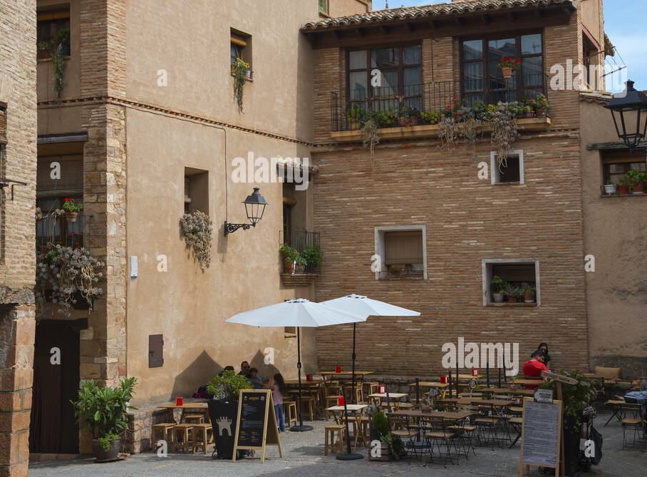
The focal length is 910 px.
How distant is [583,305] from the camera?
19.4m

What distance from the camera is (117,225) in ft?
50.8

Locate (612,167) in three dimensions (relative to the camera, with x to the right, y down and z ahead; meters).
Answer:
(6.10, -1.51, 19.68)

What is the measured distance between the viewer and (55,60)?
15.9 m

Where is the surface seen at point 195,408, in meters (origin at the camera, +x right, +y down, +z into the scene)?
(-2.19, 2.90, 15.65)

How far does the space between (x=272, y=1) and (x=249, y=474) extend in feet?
36.7

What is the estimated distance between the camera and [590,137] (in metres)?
19.6

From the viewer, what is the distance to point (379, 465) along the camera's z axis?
1363 cm

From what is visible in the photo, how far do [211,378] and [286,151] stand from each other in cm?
559

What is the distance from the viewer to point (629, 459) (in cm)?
1402

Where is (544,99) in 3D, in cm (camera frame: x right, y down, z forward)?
(472, -297, 1974)

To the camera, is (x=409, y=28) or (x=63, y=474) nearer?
(x=63, y=474)

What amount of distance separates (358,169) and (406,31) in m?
3.36

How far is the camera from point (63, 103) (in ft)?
52.1

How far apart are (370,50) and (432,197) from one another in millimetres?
3875

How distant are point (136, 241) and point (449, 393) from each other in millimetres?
6342

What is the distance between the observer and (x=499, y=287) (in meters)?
20.1

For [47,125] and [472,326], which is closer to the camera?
[47,125]

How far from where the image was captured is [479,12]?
20125 mm

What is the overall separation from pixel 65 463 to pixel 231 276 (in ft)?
17.1
